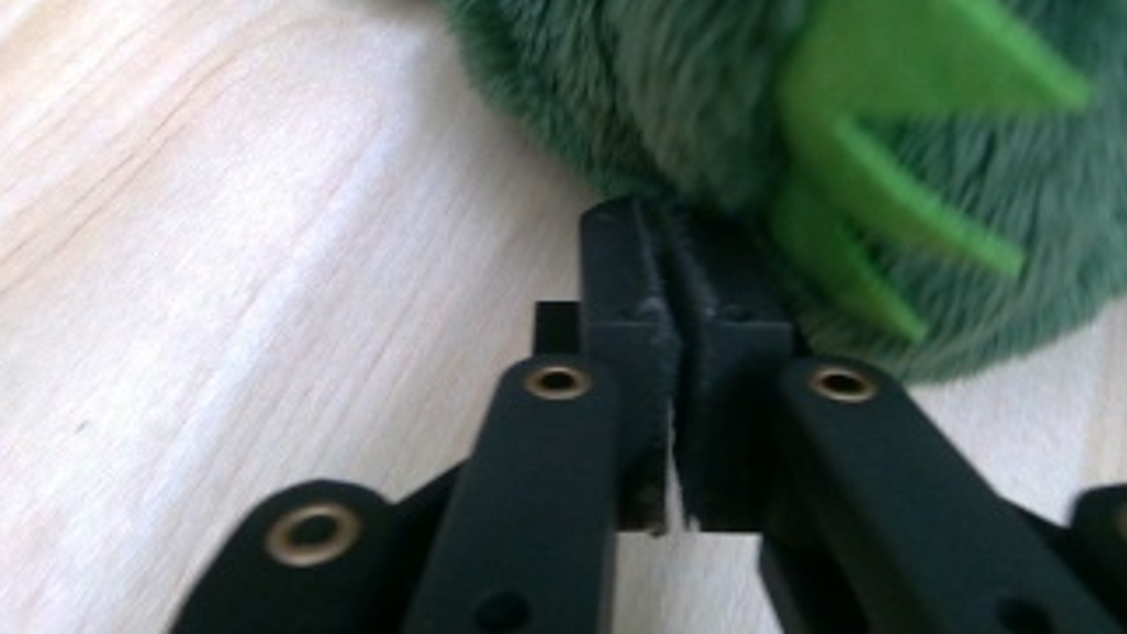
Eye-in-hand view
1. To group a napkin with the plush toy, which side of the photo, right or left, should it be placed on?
right
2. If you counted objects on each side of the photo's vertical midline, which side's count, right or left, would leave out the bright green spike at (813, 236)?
left
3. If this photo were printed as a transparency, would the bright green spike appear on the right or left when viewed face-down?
left
